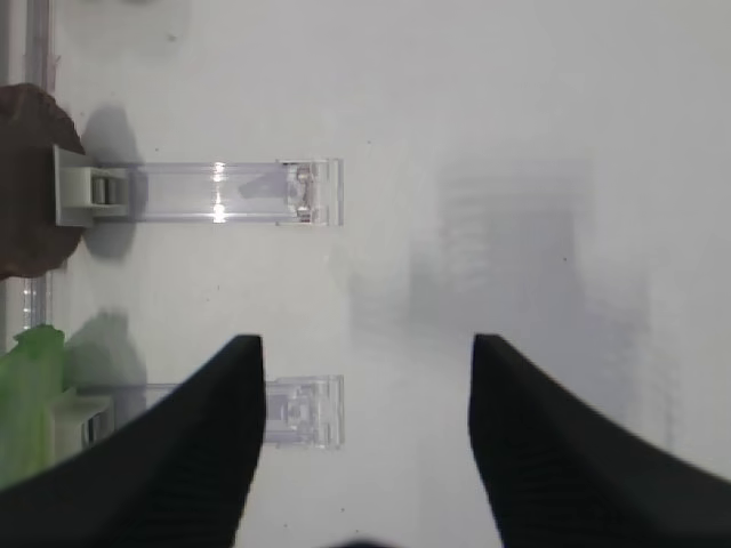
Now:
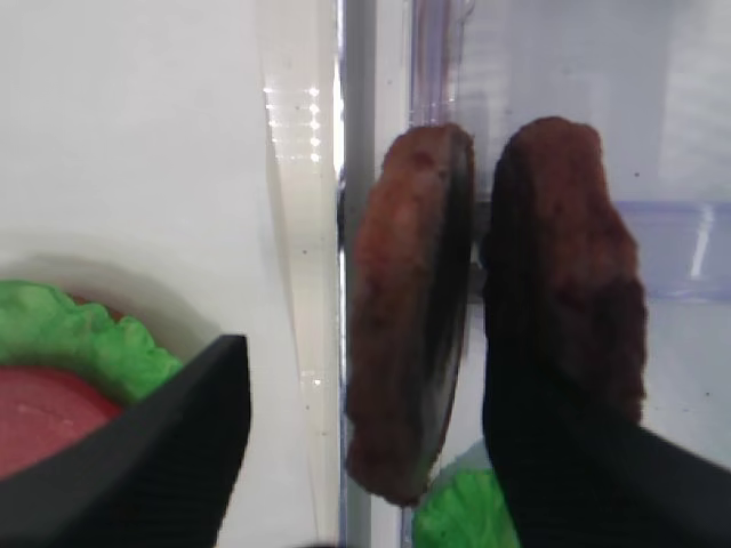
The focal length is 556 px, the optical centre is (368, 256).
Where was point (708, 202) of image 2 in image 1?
[198, 164]
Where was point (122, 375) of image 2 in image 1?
out of view
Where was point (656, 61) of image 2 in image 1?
[157, 87]
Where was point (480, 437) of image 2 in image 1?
[78, 327]
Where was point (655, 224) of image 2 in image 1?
[170, 177]
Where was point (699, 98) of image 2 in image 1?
[183, 107]
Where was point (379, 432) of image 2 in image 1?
out of view
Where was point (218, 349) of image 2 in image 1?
on the gripper
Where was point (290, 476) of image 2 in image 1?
out of view
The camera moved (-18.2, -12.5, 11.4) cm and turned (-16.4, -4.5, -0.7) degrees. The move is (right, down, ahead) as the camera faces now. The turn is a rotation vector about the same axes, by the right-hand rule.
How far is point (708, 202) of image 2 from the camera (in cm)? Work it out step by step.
In image 1: (198, 164)
Lens distortion: small
Corrected for the turn = (198, 164) rotated by (16.4, 4.5, 0.7) degrees = (234, -11)
Disparity in x = 234 - 708 = -474 px
Pixels from centre = 234 - 368 = -134 px
Depth = (focal length * move right - pixels from centre * move ahead) / disparity = (556 * (-18.2) - (-134) * 11.4) / (-474) = (-10119.2 - (-1527.6)) / (-474) = -8591.6 / (-474) = 18.1 cm
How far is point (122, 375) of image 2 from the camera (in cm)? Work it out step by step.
In image 1: out of view, so can't triangulate
Estimated depth: about 18.7 cm
